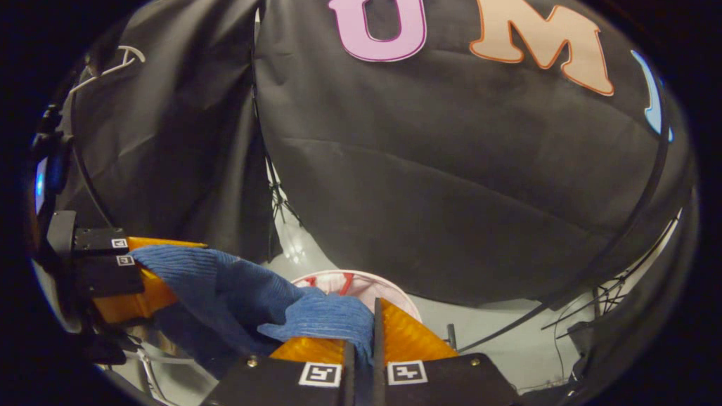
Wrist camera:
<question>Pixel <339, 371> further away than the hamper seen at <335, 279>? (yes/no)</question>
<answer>No.</answer>
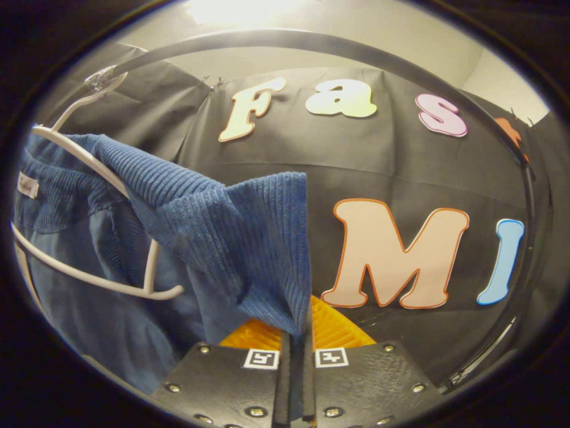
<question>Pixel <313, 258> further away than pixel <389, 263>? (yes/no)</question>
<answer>Yes.</answer>
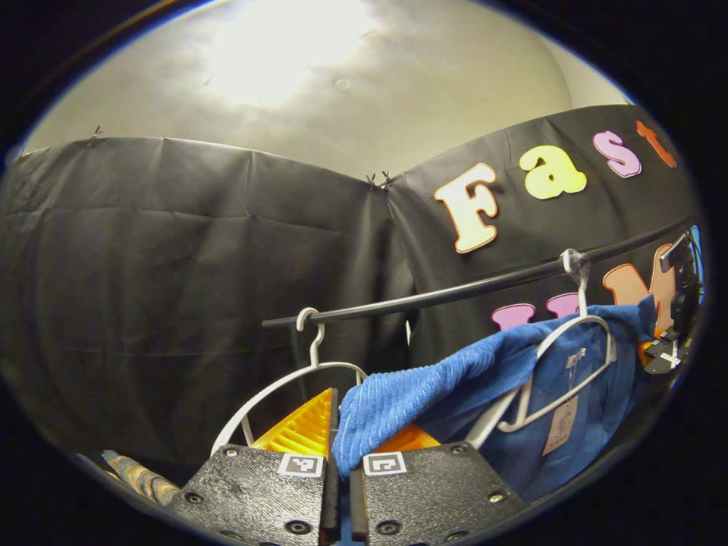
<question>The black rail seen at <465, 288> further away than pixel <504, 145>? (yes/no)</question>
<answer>No.</answer>
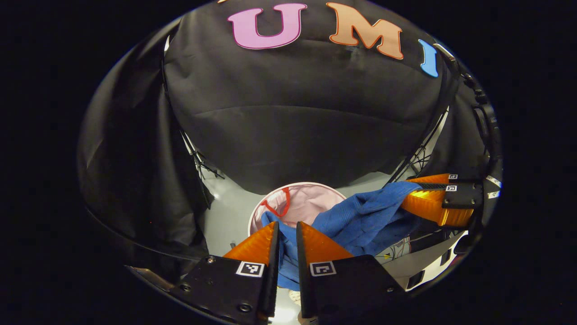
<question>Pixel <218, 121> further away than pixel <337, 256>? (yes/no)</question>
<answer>Yes.</answer>
